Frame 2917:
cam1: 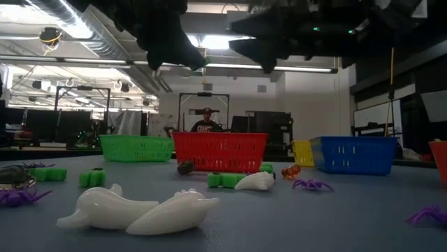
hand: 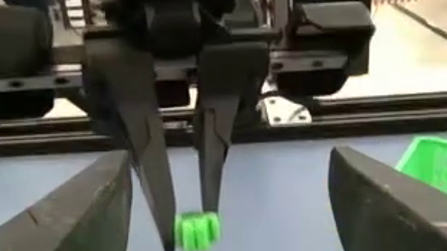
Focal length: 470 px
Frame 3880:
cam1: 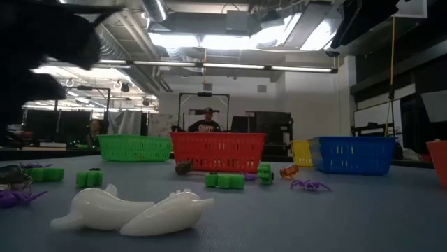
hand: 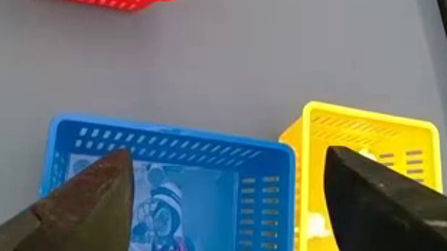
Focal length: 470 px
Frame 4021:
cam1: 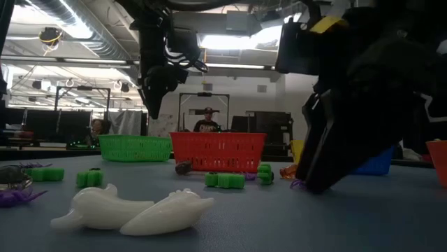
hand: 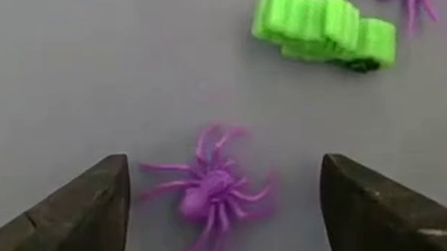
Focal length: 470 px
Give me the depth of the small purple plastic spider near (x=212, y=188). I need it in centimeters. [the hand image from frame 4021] 11.1 cm.
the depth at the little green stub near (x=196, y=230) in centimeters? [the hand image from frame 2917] 17.1 cm.
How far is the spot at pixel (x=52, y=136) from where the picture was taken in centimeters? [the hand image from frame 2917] 58.8 cm.
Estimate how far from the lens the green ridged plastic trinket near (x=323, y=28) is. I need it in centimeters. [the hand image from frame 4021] 10.4 cm.
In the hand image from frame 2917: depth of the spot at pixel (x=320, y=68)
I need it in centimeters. 23.5 cm.
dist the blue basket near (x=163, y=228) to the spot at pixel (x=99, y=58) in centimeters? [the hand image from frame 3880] 12.6 cm.
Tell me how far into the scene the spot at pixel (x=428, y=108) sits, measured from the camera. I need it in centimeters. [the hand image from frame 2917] 59.9 cm.
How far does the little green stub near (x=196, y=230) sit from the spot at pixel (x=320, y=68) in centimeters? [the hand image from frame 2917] 10.8 cm.
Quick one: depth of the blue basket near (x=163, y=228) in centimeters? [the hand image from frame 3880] 32.0 cm.
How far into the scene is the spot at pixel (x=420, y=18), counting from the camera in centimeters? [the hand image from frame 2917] 370.9 cm.
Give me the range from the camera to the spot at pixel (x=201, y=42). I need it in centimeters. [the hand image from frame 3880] 35.8 cm.
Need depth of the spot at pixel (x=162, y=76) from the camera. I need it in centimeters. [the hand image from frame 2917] 21.6 cm.
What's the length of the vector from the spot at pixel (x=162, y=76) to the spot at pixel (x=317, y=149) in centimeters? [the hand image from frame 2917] 36.4 cm.
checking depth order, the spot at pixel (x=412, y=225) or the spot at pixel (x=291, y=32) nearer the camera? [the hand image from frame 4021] The spot at pixel (x=412, y=225).
